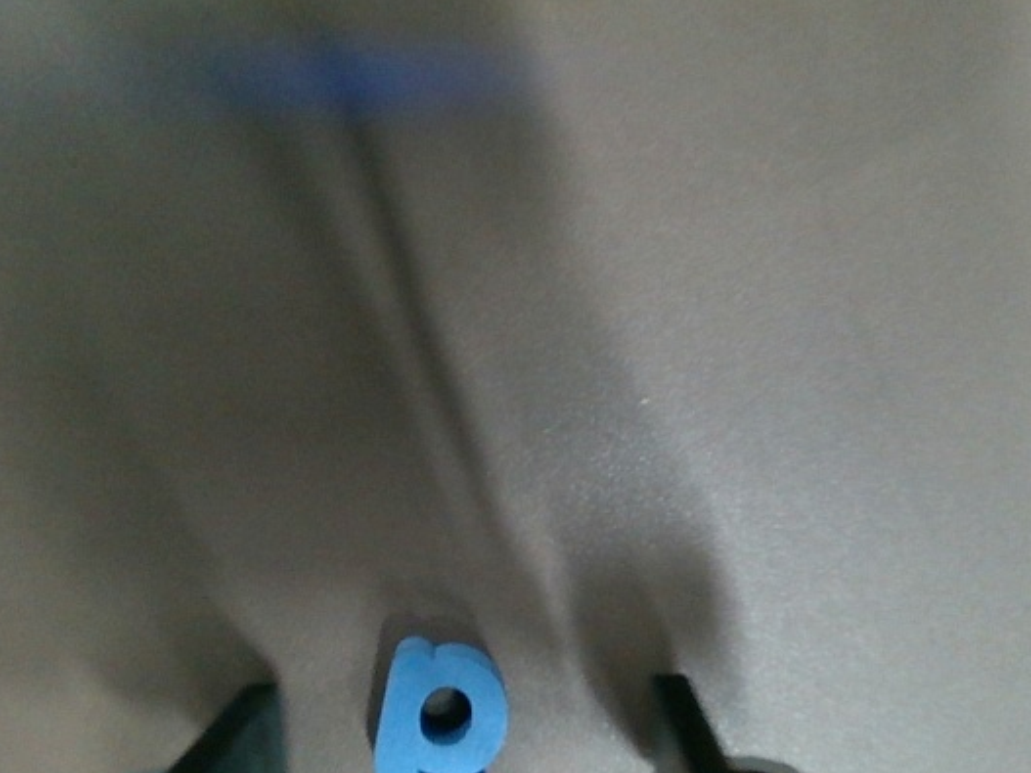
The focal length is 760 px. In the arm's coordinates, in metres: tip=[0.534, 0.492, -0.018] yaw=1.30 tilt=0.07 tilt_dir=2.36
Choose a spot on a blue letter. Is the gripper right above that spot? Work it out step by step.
Blue letter: at (437, 725)
Where the gripper would land: (468, 697)
Error right in the image ≈ -0.006 m
Error up in the image ≈ 0.002 m
Image right, in the arm's axes = (cos(yaw), sin(yaw)) = (cos(1.30), sin(1.30)) = (0.267, 0.964)
Image up, in the arm's axes = (-sin(yaw), cos(yaw)) = (-0.964, 0.267)
Move = error right · image right + error up · image up = -0.006 · (0.267, 0.964) + 0.002 · (-0.964, 0.267) = (-0.004, -0.005) m
New position = tip + move = (0.534, 0.492) + (-0.004, -0.005) = (0.530, 0.487) m
Length of the move = √((-0.004)² + (-0.005)²) = 0.006 m
Lined up (within 0.02 m)? 0.006 < 0.02, so yes
